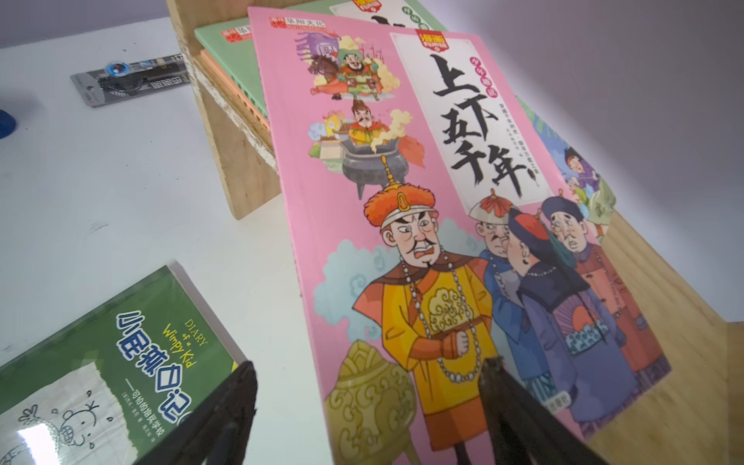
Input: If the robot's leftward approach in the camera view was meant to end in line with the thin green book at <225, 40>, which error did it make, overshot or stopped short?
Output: stopped short
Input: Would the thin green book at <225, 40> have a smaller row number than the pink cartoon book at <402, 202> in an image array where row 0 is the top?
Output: yes
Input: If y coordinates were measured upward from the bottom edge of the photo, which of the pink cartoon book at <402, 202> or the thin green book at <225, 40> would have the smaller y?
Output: the pink cartoon book
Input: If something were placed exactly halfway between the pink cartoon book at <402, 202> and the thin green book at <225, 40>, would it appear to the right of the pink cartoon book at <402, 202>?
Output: no
